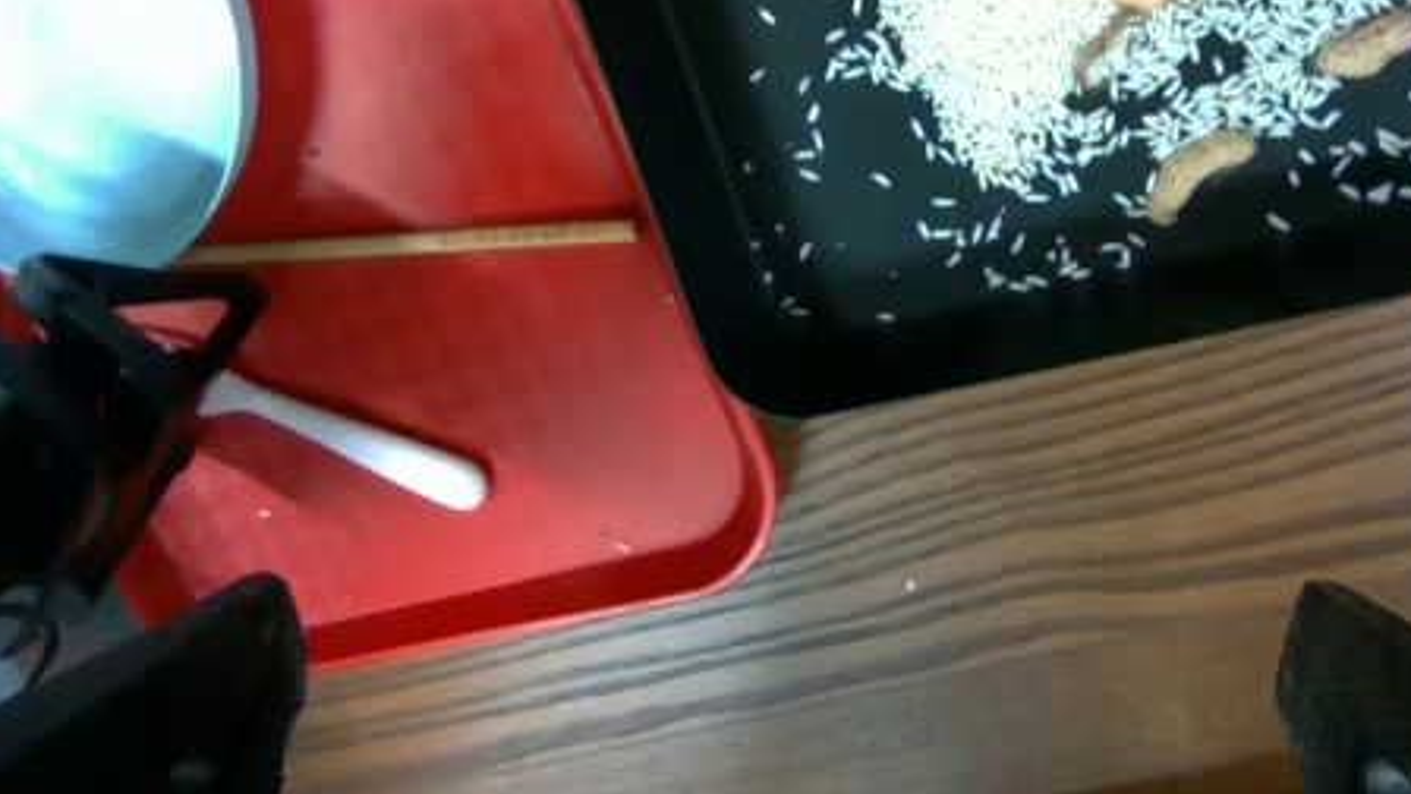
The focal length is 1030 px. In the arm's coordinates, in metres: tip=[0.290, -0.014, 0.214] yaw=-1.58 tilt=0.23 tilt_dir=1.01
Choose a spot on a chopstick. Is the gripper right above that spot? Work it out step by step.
Chopstick: at (593, 234)
Where the gripper would land: (943, 151)
Error right in the image ≈ -0.112 m
Error up in the image ≈ -0.033 m
Image right, in the arm's axes = (cos(yaw), sin(yaw)) = (cos(-1.58), sin(-1.58)) = (-0.009, -1.000)
Image up, in the arm's axes = (-sin(yaw), cos(yaw)) = (1.000, -0.009)
Move = error right × image right + error up × image up = -0.112 × (-0.009, -1.000) + (-0.033) × (1.000, -0.009) = (-0.032, 0.112) m
Target = tip + move = (0.290, -0.014) + (-0.032, 0.112) = (0.258, 0.098) m
Length of the move = √((-0.032)² + 0.112²) = 0.116 m
Lined up (within 0.02 m)? 0.116 ≥ 0.02, so no
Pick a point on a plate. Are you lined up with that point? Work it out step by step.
Plate: at (20, 1)
Where the gripper would land: (943, 151)
Error right in the image ≈ -0.322 m
Error up in the image ≈ 0.038 m
Image right, in the arm's axes = (cos(yaw), sin(yaw)) = (cos(-1.58), sin(-1.58)) = (-0.009, -1.000)
Image up, in the arm's axes = (-sin(yaw), cos(yaw)) = (1.000, -0.009)
Move = error right × image right + error up × image up = -0.322 × (-0.009, -1.000) + 0.038 × (1.000, -0.009) = (0.041, 0.322) m
Target = tip + move = (0.290, -0.014) + (0.041, 0.322) = (0.331, 0.308) m
Length of the move = √(0.041² + 0.322²) = 0.325 m
Lined up (within 0.02 m)? 0.325 ≥ 0.02, so no
